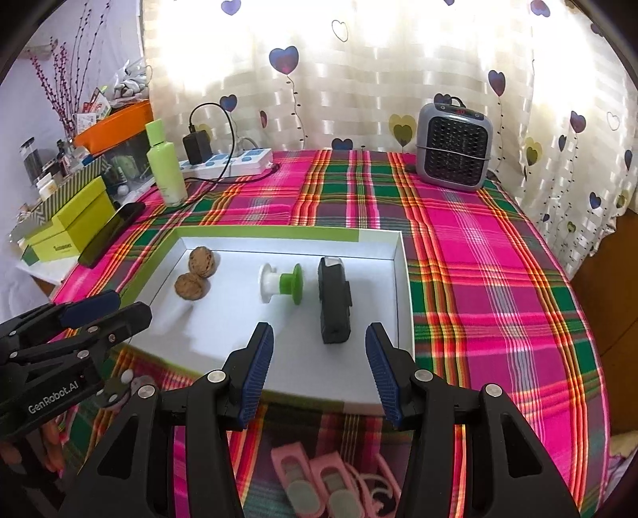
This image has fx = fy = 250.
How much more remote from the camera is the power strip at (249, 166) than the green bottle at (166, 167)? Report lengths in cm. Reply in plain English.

It's 7.9 cm farther away.

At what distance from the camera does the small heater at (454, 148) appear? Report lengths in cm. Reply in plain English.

That's 28.0 cm.

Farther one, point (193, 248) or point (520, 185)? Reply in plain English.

Point (520, 185), I'd say.

